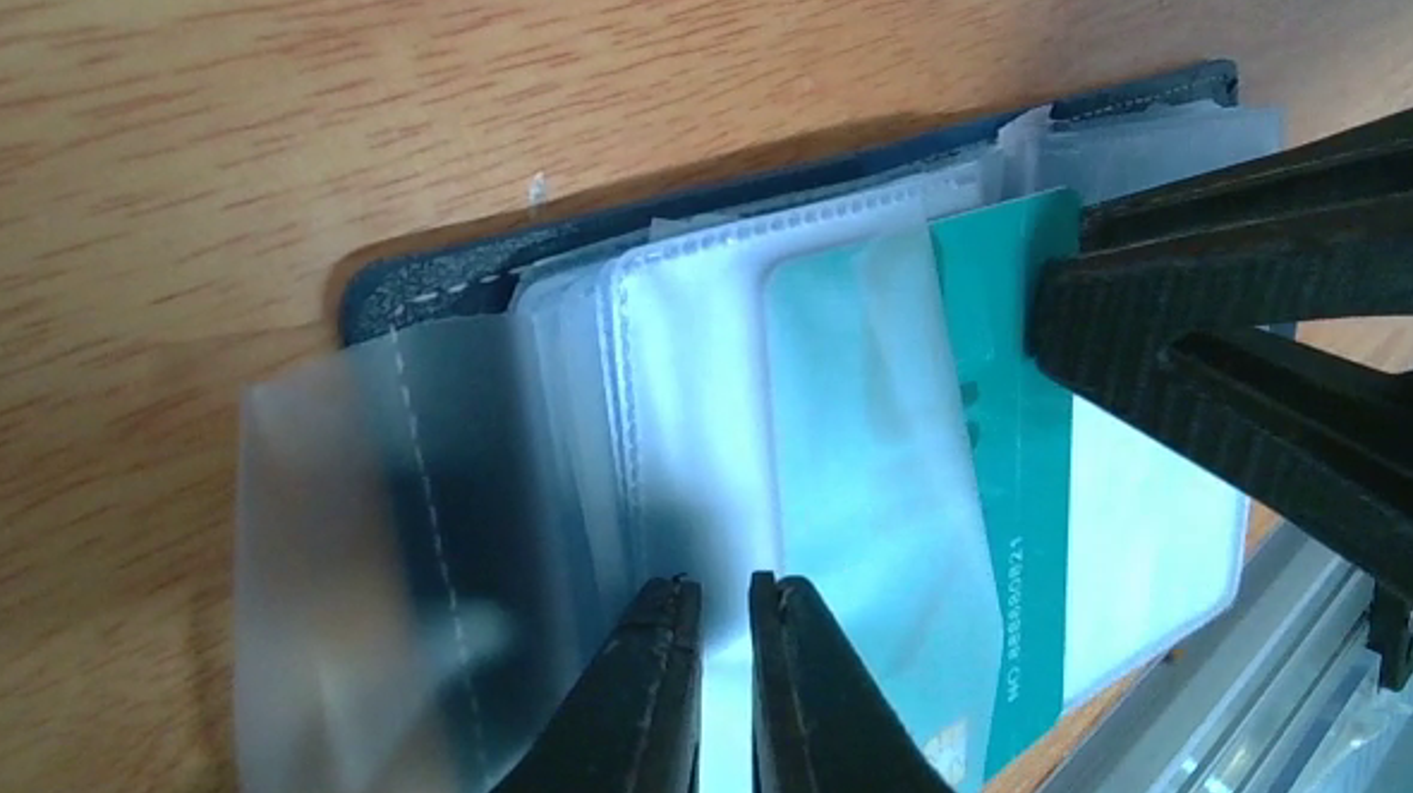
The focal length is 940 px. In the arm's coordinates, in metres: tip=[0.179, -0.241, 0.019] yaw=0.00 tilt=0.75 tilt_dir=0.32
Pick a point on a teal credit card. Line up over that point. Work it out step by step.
Teal credit card: pixel (992, 250)
Spot straight below the gripper: (703, 613)
Gap right in the image ≈ 0.042 m
Gap up in the image ≈ 0.034 m
Image right, in the arm's axes = (cos(yaw), sin(yaw)) = (cos(0.00), sin(0.00)) = (1.000, 0.000)
Image up, in the arm's axes = (-sin(yaw), cos(yaw)) = (0.000, 1.000)
Move = gap right × image right + gap up × image up = 0.042 × (1.000, 0.000) + 0.034 × (0.000, 1.000) = (0.042, 0.034) m
Target = tip + move = (0.179, -0.241) + (0.042, 0.034) = (0.221, -0.207) m
Distance to move = √(0.042² + 0.034²) = 0.054 m
Lined up already (within 0.02 m)? 0.054 ≥ 0.02, so no
